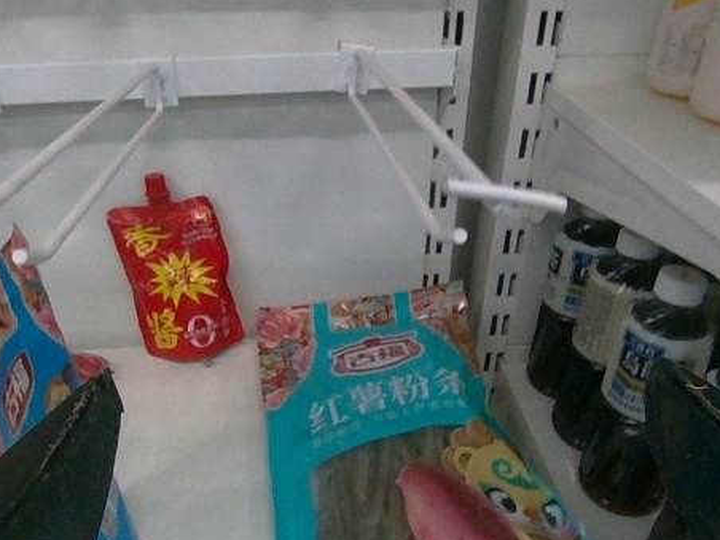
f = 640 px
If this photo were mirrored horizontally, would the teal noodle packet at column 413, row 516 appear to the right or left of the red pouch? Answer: left
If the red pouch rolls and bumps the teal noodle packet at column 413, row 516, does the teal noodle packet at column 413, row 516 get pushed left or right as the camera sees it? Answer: right
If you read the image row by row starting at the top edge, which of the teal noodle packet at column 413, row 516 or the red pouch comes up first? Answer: the red pouch
